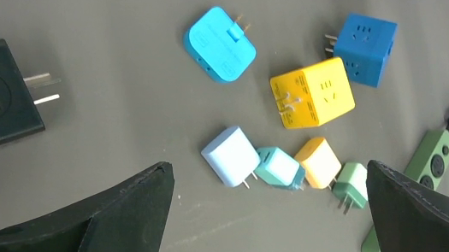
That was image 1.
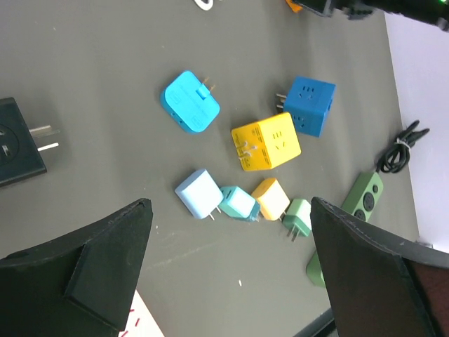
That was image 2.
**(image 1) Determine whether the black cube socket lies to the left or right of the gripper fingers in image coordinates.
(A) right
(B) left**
B

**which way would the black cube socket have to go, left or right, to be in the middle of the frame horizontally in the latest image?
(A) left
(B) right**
B

